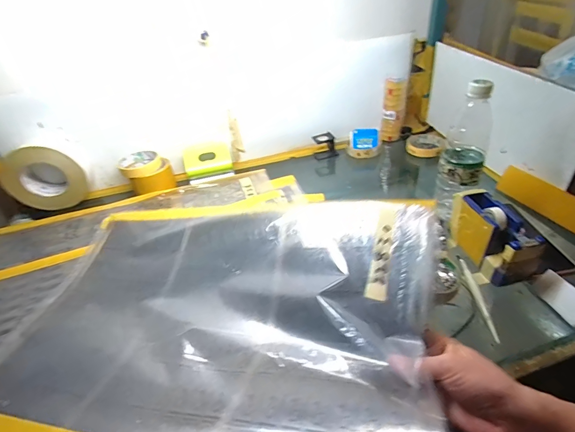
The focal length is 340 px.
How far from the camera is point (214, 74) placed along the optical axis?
0.971 meters

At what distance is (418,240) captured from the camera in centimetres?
36.2

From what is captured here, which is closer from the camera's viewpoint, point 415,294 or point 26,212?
point 415,294

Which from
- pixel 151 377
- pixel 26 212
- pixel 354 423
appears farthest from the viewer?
pixel 26 212

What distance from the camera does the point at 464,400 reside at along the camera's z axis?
277 millimetres

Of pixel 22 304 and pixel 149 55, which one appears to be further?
pixel 149 55

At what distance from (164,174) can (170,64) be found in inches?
14.81

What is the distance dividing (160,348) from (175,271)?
118mm

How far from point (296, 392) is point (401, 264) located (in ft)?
0.541

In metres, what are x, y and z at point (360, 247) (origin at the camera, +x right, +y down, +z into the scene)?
(0.084, 0.036, 0.386)

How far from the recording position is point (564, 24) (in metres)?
0.654

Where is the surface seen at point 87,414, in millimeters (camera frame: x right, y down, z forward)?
(-199, 198, 346)

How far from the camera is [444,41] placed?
79.2 cm

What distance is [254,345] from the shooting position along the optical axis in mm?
387

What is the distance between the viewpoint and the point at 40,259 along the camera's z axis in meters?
0.606

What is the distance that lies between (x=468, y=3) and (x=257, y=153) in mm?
738

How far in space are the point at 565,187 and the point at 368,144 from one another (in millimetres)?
401

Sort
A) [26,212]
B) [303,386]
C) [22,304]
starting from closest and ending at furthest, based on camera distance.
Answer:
[303,386]
[22,304]
[26,212]

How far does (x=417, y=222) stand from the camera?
0.376 meters

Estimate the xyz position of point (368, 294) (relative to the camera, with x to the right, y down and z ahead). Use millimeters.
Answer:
(85, 81, 345)

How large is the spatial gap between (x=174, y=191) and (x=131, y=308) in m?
0.333

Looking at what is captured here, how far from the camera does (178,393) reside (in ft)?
1.127

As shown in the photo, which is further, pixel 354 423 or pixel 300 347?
pixel 300 347
